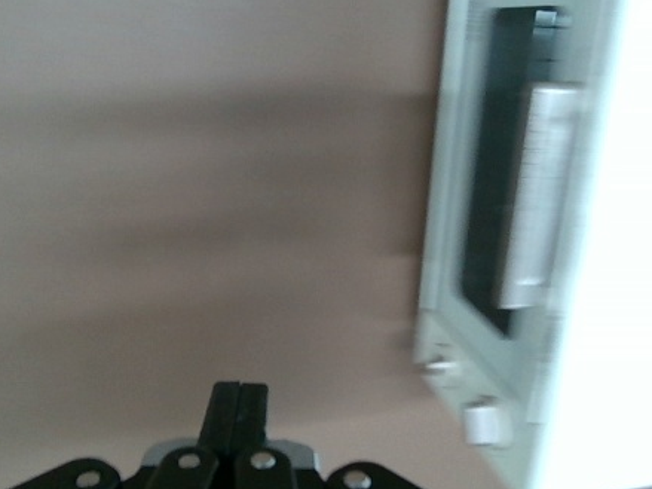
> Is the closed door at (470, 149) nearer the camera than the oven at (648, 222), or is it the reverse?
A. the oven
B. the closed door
A
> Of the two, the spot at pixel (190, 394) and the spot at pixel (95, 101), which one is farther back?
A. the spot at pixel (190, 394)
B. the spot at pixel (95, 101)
A
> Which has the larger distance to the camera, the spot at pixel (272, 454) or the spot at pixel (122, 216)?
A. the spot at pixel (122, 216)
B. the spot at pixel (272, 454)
A
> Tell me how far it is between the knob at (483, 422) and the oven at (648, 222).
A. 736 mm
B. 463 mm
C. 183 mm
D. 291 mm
C
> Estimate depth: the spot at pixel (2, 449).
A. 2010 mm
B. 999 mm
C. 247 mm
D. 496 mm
D
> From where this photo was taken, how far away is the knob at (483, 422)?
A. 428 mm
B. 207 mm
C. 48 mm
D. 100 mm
A
